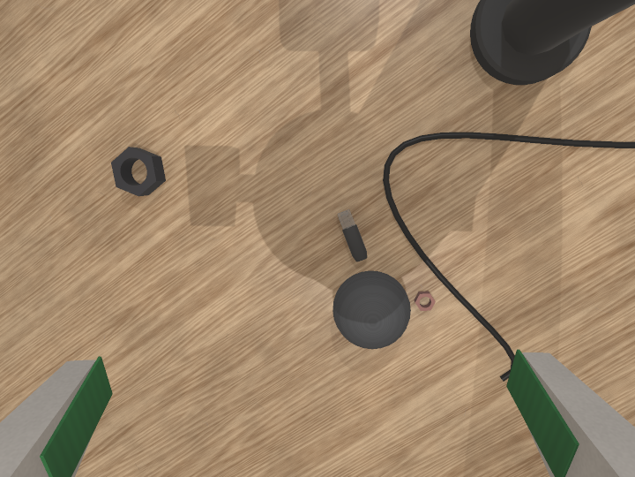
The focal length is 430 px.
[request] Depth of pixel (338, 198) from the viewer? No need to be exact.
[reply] Depth: 16 inches.
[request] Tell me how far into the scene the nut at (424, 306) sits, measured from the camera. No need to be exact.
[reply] It's 16 inches away.
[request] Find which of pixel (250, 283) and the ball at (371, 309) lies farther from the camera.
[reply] Pixel (250, 283) is further away.
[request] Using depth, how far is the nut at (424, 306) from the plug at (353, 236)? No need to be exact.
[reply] 4 inches or so.
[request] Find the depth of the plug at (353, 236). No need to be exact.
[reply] Maybe 15 inches.
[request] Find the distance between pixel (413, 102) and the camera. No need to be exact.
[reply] 15 inches.
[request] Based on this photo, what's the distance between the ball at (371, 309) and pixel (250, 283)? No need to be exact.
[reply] It's about 5 inches.
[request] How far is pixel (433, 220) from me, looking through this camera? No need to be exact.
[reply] Roughly 15 inches.
